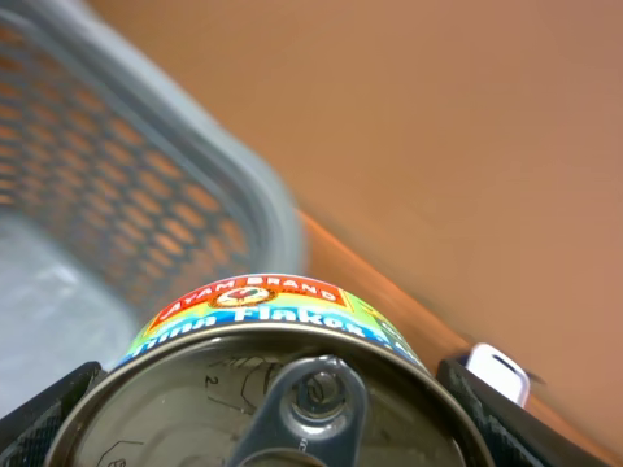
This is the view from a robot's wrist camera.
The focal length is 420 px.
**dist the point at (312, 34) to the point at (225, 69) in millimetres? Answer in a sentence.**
I'd say 138mm.

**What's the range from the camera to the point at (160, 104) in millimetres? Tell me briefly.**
267mm from the camera.

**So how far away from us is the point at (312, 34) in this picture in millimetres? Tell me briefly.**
Approximately 497mm.

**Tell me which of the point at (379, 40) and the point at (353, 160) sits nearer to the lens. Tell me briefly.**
Should be the point at (379, 40).

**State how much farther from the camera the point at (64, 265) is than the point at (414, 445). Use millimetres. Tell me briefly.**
332mm.

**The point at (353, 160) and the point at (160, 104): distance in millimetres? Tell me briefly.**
About 365mm.

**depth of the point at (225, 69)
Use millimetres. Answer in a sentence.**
The point at (225, 69) sits about 566mm away.

